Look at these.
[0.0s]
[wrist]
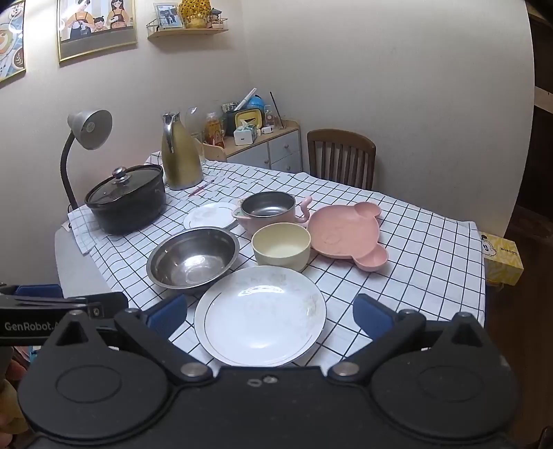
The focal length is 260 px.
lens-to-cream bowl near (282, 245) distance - 55 cm.
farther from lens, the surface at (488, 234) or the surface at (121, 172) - The surface at (488, 234).
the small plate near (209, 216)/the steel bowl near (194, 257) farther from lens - The small plate.
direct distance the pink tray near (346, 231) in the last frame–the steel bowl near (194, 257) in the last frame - 36 cm.
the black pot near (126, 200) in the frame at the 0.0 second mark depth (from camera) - 63 cm.
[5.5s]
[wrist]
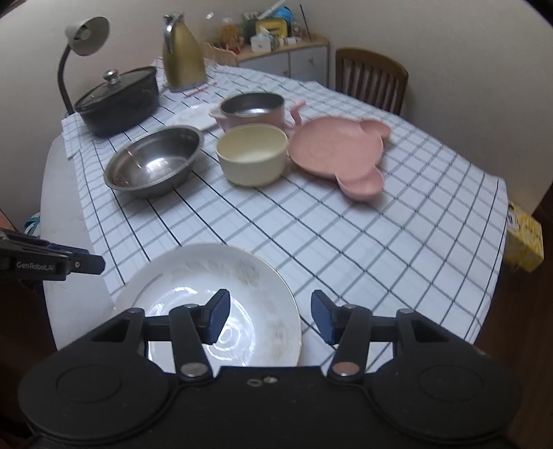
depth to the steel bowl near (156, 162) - 47 cm.
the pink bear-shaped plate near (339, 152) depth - 45 cm.
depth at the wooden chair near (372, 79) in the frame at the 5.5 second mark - 106 cm.
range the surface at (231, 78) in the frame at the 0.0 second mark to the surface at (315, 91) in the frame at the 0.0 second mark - 53 cm.
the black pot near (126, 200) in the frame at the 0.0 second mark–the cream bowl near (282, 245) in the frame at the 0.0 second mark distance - 44 cm.
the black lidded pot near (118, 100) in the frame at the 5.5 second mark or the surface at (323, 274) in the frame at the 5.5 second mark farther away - The black lidded pot near (118, 100) in the frame at the 5.5 second mark.
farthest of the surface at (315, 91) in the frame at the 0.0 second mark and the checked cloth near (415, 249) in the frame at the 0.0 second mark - The surface at (315, 91) in the frame at the 0.0 second mark.
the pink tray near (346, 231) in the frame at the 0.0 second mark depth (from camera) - 59 cm.
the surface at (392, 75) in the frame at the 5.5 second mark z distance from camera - 90 cm.
